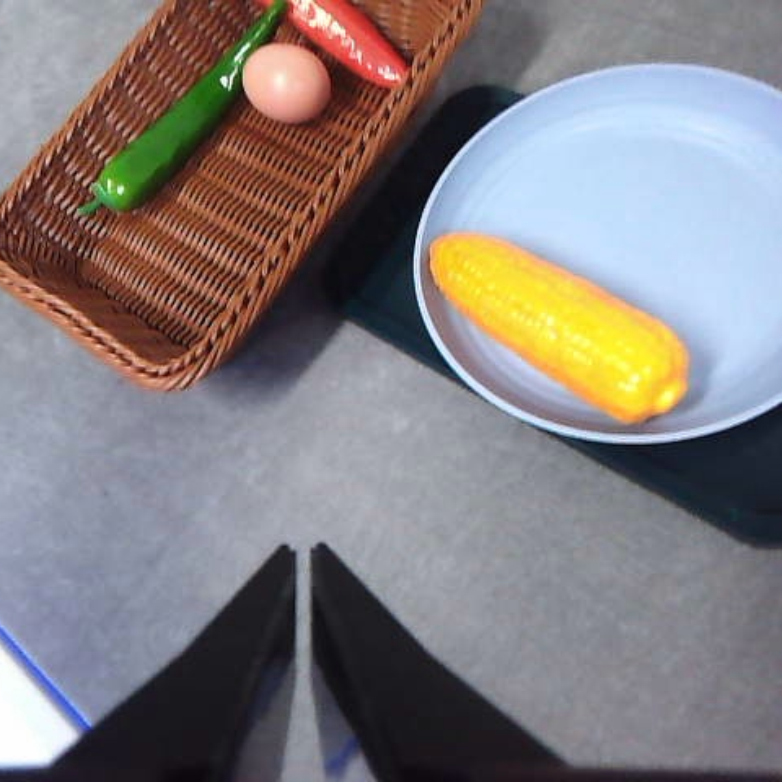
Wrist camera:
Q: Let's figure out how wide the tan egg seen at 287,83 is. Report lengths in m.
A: 0.053
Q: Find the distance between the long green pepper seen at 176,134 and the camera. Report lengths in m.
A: 0.458
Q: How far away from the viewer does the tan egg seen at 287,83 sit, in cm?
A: 43.1
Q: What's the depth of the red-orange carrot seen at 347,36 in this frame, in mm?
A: 440
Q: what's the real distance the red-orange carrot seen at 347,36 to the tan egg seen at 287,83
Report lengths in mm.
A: 48
